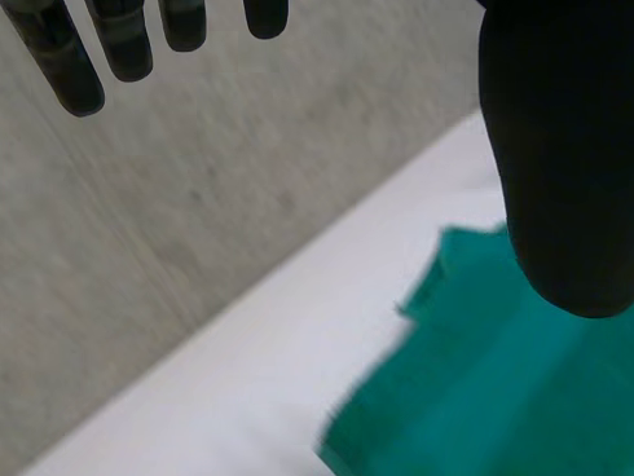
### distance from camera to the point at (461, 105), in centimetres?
94.2

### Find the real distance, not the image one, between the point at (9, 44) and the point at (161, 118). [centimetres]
19.2

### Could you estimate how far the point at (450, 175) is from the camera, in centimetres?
69.4

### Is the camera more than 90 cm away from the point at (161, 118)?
no

